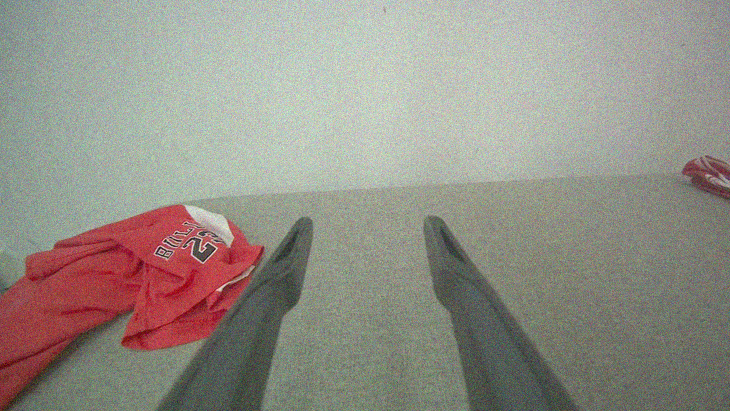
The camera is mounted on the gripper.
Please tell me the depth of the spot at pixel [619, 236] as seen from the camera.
27.2 centimetres

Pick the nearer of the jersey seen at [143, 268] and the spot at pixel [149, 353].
The spot at pixel [149, 353]

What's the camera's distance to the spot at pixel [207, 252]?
23.7 centimetres

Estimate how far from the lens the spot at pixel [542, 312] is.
20.0 centimetres

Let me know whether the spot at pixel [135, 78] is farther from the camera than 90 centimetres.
No

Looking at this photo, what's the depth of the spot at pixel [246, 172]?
55.6 centimetres

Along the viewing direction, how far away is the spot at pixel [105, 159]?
53.3 centimetres

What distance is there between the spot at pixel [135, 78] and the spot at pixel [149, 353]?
51.2 centimetres

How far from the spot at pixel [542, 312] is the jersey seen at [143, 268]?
33.5 centimetres

